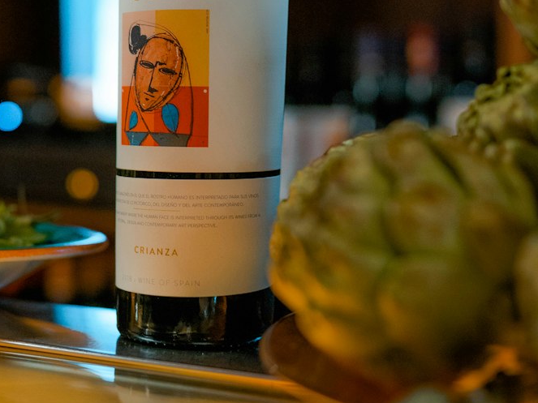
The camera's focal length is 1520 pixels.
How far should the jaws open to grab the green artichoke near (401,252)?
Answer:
11.2 centimeters or so.
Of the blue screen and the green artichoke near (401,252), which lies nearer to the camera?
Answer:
The green artichoke is the nearer one.
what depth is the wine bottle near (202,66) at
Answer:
Roughly 81.9 centimeters from the viewpoint.
